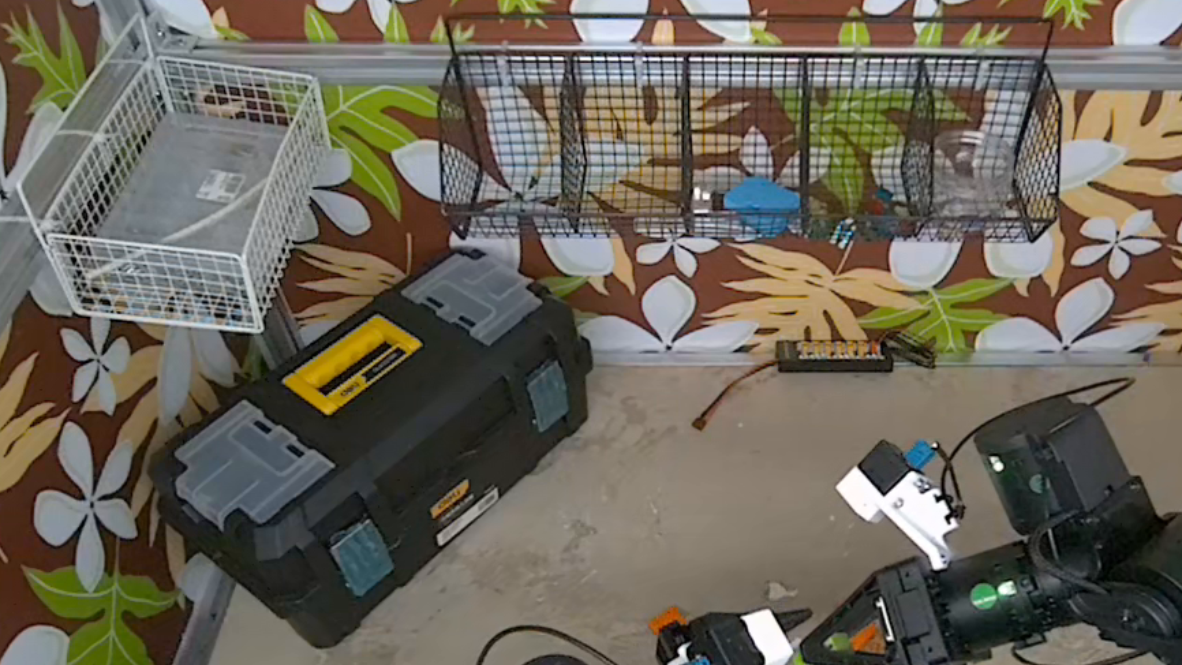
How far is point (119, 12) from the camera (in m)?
0.888
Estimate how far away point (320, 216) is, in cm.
110.9
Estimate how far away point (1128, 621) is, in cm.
50.3
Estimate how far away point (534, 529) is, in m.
1.081
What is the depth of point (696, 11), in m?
0.928
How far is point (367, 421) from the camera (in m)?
0.942
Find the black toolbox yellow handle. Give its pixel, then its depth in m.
(305, 496), 0.878 m
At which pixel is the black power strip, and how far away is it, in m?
(789, 358), 1.225 m
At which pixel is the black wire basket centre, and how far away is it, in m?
(647, 124), 1.002 m
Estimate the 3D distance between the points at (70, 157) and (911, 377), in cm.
87.8
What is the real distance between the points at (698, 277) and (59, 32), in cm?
64.6
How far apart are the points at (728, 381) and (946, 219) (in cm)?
34.6
